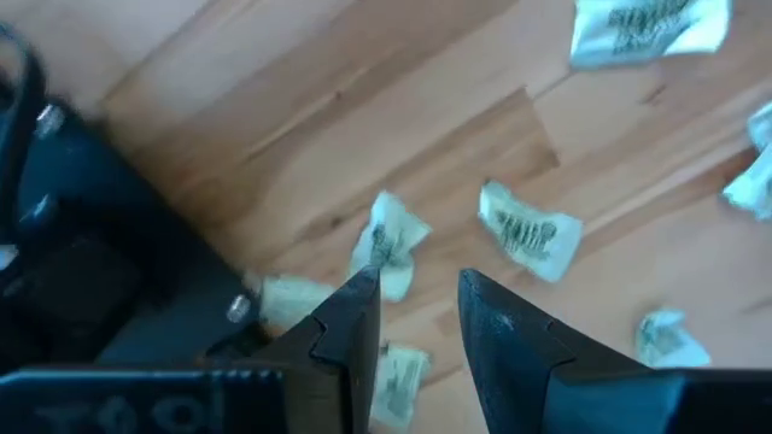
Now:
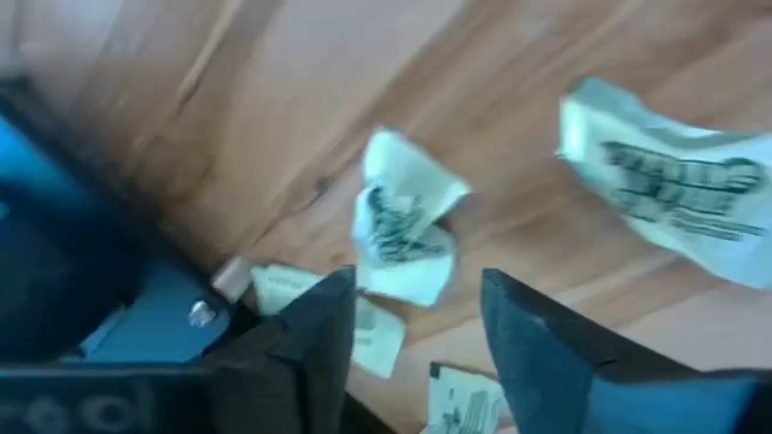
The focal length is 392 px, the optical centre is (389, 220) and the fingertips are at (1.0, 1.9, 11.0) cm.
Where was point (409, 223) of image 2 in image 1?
[395, 249]
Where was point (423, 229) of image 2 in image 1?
[402, 253]
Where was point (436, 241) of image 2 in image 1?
[407, 261]
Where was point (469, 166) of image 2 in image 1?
[430, 218]
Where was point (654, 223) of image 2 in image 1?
[515, 251]
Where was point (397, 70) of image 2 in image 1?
[401, 162]
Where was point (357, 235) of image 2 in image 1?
[359, 256]
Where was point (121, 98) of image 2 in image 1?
[191, 149]
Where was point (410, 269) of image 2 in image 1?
[389, 278]
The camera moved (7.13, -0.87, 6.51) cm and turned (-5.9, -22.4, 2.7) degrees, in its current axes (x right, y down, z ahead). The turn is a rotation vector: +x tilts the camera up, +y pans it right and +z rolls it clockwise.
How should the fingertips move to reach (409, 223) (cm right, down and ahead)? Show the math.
Same point in image 1: (395, 249)
Lens distortion: small
Corrected for the turn = (395, 249) rotated by (5.9, 22.4, -2.7) degrees = (558, 205)
Shift in x = 558 - 409 = 149 px
Pixels from centre = 558 - 389 = 169 px
Depth = (focal length * move right - pixels from centre * move ahead) / shift = (392 * 7.13 - 169 * 6.51) / 149 = (2794.96 - 1100.19) / 149 = 1694.77 / 149 = 11.4 cm
Right of the camera = (x - centre x) * depth / focal length = (409 - 389) * 11.4 / 392 = 0.6 cm
Down from the camera = (y - centre y) * depth / focal length = (223 - 220) * 11.4 / 392 = 0.1 cm
Offset = (right, down, depth) - fingertips = (0.6, 0.1, 11.4) - (1.0, 1.9, 11.0) = (-0.4, -1.8, 0.4) cm
Between the fingers? maybe
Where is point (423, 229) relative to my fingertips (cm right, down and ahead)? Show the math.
Same point in image 1: (402, 253)
Lens distortion: small
Corrected for the turn = (402, 253) rotated by (5.9, 22.4, -2.7) degrees = (566, 209)
Shift in x = 566 - 423 = 143 px
Pixels from centre = 566 - 389 = 177 px
Depth = (focal length * move right - pixels from centre * move ahead) / shift = (392 * 7.13 - 177 * 6.51) / 143 = (2794.96 - 1152.27) / 143 = 1642.69 / 143 = 11.5 cm
Right of the camera = (x - centre x) * depth / focal length = (423 - 389) * 11.5 / 392 = 1.0 cm
Down from the camera = (y - centre y) * depth / focal length = (229 - 220) * 11.5 / 392 = 0.3 cm
Offset = (right, down, depth) - fingertips = (1.0, 0.3, 11.5) - (1.0, 1.9, 11.0) = (0.0, -1.6, 0.5) cm
Between the fingers? maybe
